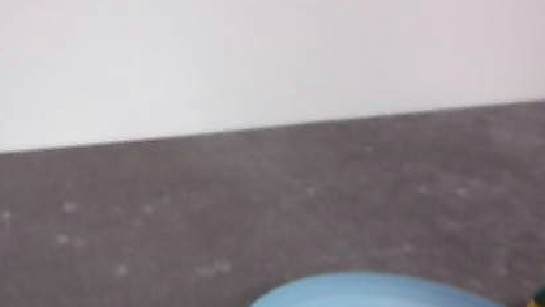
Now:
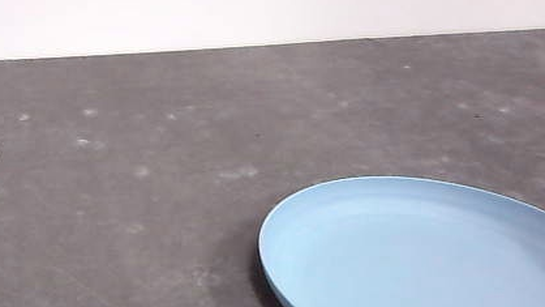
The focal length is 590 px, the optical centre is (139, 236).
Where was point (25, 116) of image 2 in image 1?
[7, 214]
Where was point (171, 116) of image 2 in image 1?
[148, 210]
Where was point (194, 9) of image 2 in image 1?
[167, 101]
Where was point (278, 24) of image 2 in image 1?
[246, 111]
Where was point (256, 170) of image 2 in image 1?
[229, 265]
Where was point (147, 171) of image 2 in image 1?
[126, 270]
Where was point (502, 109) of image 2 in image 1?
[460, 191]
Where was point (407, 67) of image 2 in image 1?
[369, 150]
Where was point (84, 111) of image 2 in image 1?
[64, 206]
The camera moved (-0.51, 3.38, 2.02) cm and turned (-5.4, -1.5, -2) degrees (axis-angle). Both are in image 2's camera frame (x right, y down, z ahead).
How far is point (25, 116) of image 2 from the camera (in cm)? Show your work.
In image 1: (7, 214)
Lens distortion: small
Corrected for the turn = (7, 214) rotated by (5.4, 1.5, 2) degrees = (24, 154)
Parallax in y = 154 − 116 = 38 px
Pixels from centre = 154 − 236 = -82 px
Depth = (focal length × move down − pixels from centre × move ahead) / parallax = (590 × 3.38 − (-82) × 2.02) / 38 = (1994.2 − (-165.64)) / 38 = 2159.84 / 38 = 56.8 cm
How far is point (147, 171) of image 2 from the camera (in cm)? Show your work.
In image 1: (126, 270)
Lens distortion: small
Corrected for the turn = (126, 270) rotated by (5.4, 1.5, 2) degrees = (141, 214)
Parallax in y = 214 − 171 = 43 px
Pixels from centre = 214 − 236 = -22 px
Depth = (focal length × move down − pixels from centre × move ahead) / parallax = (590 × 3.38 − (-22) × 2.02) / 43 = (1994.2 − (-44.44)) / 43 = 2038.64 / 43 = 47.4 cm
